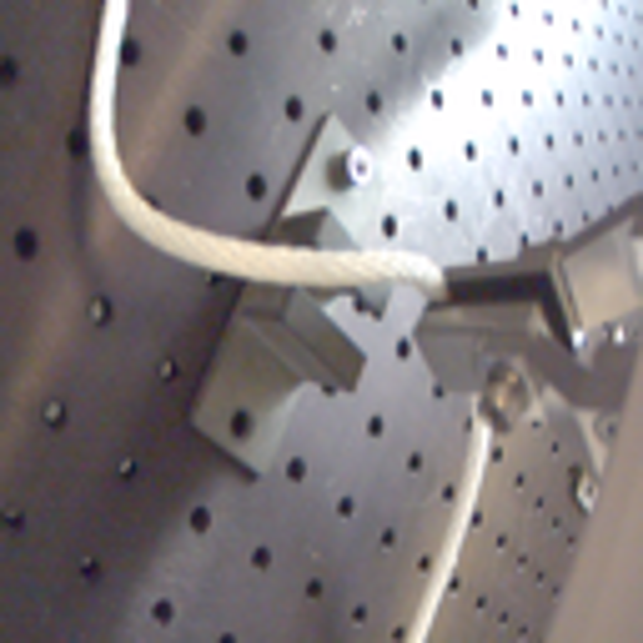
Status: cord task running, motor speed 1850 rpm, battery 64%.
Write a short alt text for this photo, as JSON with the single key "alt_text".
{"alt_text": "White cord passing over a grey slotted bracket on a perforated metal panel"}
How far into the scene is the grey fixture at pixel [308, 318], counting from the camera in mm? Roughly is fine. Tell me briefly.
Roughly 135 millimeters from the viewpoint.
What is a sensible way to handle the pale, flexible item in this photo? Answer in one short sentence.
Hold the white cord firmly and guide it gently, without snagging it on the metal edges.
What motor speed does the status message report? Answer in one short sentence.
The reported motor speed is 1850 rpm.
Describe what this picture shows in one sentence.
A white braided cord runs across a grey slotted bracket mounted on a metal panel full of small holes, with metal parts at the right.
